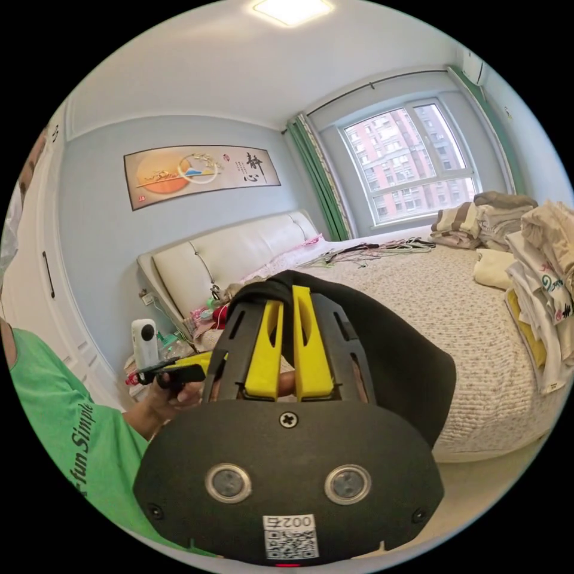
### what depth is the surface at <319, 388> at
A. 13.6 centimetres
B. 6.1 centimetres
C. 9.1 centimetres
B

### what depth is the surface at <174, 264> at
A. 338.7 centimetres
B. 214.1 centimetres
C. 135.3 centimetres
C

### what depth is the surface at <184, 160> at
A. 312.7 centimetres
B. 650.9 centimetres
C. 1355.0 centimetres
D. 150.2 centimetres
D

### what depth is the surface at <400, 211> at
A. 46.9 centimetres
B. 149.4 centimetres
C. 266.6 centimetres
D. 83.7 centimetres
C

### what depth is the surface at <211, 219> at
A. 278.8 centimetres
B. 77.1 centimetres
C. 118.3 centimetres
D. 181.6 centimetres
D

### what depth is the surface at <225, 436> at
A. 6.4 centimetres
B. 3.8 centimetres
B

